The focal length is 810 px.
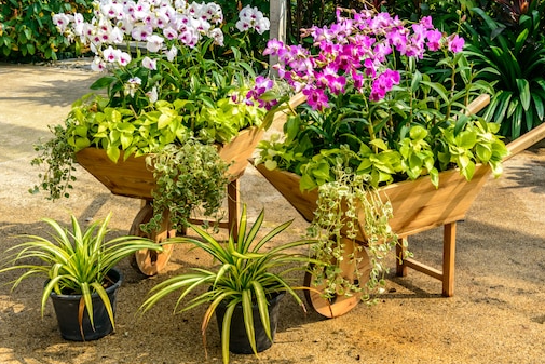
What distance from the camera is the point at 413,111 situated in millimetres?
2910

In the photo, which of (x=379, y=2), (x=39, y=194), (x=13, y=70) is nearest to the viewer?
(x=39, y=194)

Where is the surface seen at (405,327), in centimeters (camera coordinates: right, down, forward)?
(49, 53, 297)

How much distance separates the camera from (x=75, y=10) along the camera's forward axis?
840 centimetres

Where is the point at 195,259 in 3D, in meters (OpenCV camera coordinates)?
(-0.34, 0.35, 3.63)

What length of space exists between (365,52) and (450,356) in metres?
1.07

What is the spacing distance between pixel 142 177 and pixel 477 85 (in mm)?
1305

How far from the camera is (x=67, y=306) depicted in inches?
112

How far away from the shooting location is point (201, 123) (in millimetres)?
3229

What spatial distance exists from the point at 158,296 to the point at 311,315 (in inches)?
25.3

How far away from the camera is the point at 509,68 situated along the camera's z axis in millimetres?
5395

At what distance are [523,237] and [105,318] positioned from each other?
80.3 inches

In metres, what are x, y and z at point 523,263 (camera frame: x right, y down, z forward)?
(1.11, 0.36, 3.55)

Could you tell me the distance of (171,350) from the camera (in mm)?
2827

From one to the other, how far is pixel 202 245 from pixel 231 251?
178mm

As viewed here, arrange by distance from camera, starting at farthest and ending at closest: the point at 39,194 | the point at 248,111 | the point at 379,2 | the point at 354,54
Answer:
the point at 379,2, the point at 39,194, the point at 248,111, the point at 354,54

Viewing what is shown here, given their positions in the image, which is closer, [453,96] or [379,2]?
[453,96]

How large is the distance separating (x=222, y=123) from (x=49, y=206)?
1537 millimetres

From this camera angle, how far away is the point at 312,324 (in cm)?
301

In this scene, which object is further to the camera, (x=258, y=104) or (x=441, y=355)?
(x=258, y=104)

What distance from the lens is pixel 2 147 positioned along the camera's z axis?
17.8 ft

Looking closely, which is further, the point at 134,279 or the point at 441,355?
the point at 134,279

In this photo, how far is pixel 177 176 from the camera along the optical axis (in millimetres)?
3004
